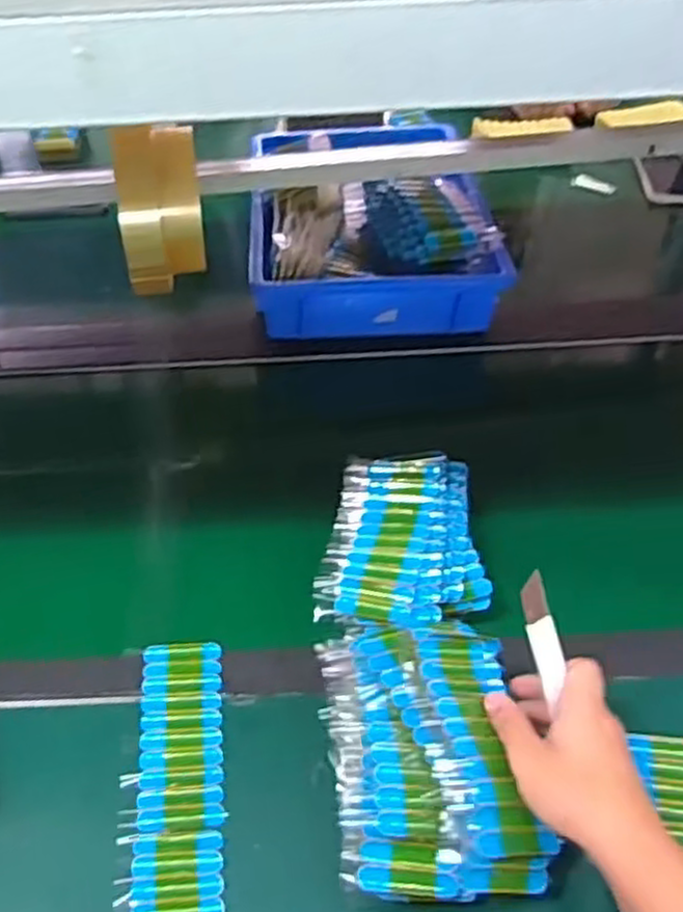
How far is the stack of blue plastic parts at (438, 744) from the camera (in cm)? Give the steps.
Edge pixels: (440, 623), (438, 902)
True size ≈ 19.0 cm
Apparent size = sqrt((440 - 438)^2 + (902 - 623)^2) = 279 px
Focal length ≈ 770 px
Depth = focal length * true size / apparent size = 770 * 19.0 / 279 = 52.4 cm
